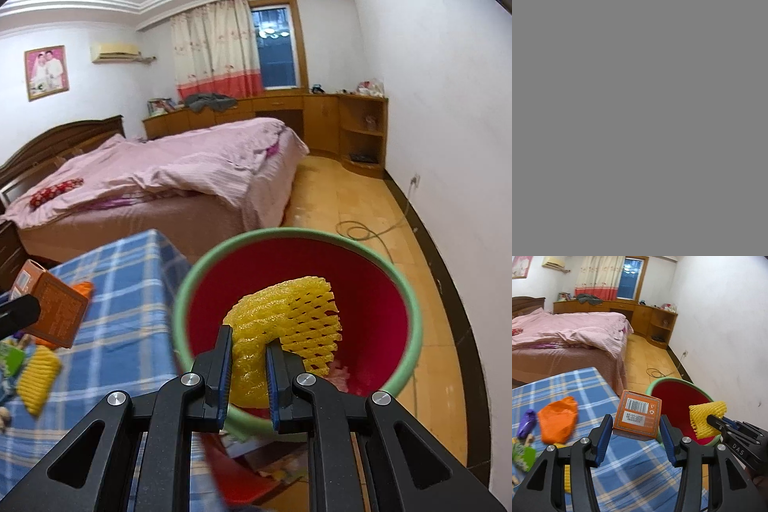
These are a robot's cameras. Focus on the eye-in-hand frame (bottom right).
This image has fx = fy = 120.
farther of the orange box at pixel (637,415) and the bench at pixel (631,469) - The bench
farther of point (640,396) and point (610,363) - Point (610,363)
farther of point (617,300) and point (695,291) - Point (617,300)
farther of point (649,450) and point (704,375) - Point (704,375)
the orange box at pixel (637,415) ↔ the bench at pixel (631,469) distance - 133 mm
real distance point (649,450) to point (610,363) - 642 mm
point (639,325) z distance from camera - 2699 mm
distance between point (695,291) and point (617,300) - 2100 mm
